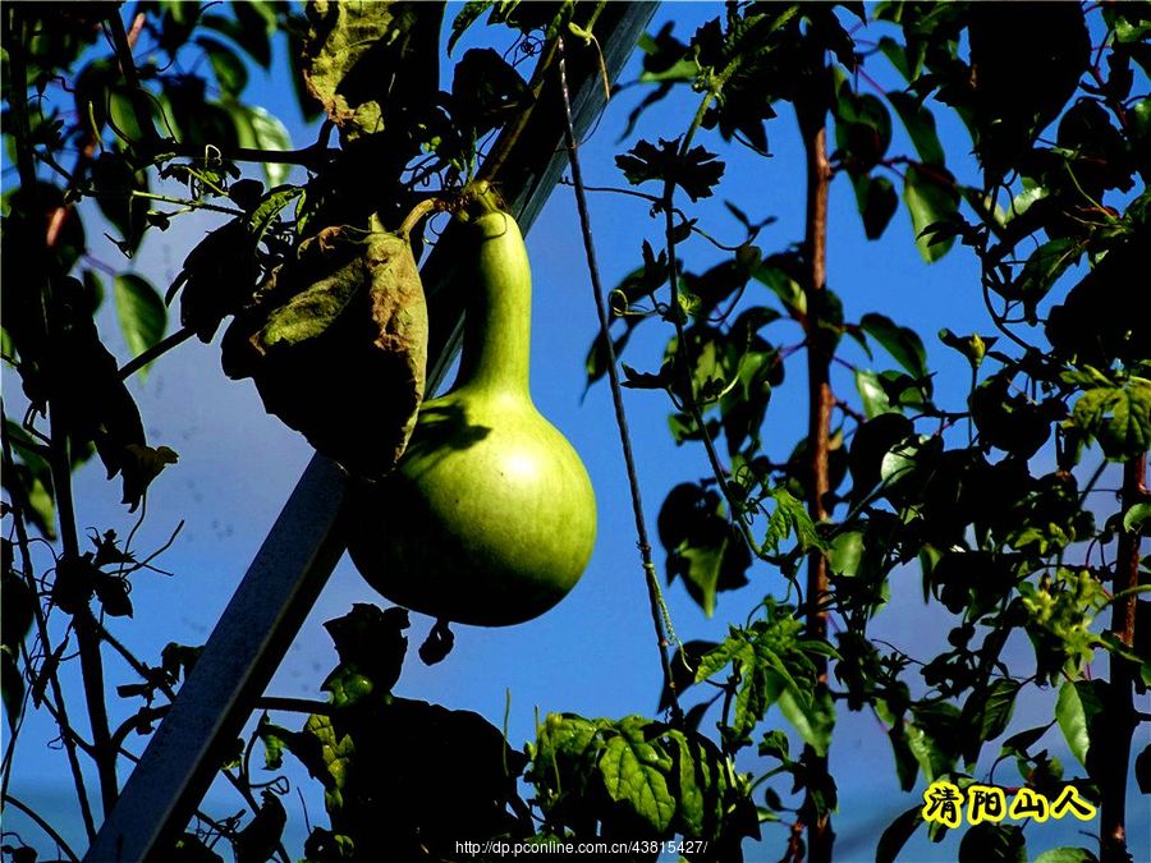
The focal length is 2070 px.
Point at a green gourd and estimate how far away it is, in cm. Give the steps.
Position in the image: (482, 468)
Opposite edges: (467, 621), (490, 192)
Span in the image = √((490 − 467)² + (621 − 192)²) = 430 px
Real span ≈ 26.8 cm
Distance from the camera = focal length × real span ÷ span in the image = 2070 × 26.8 ÷ 430 = 129.0 cm
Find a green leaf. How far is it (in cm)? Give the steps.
Position in the image: (638, 774)
Opposite edges: (618, 724), (661, 832)
Span in the image = √((661 − 618)² + (832 − 724)²) = 116 px
Real span ≈ 7.5 cm
Distance from the camera = focal length × real span ÷ span in the image = 2070 × 7.5 ÷ 116 = 133.8 cm
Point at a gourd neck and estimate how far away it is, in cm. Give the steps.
Position in the image: (498, 310)
Opposite edges: (495, 391), (500, 211)
Span in the image = √((500 − 495)² + (391 − 211)²) = 180 px
Real span ≈ 11.7 cm
Distance from the camera = focal length × real span ÷ span in the image = 2070 × 11.7 ÷ 180 = 134.6 cm
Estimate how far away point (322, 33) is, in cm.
128.4
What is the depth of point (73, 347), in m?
1.443
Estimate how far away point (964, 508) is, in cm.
153.7
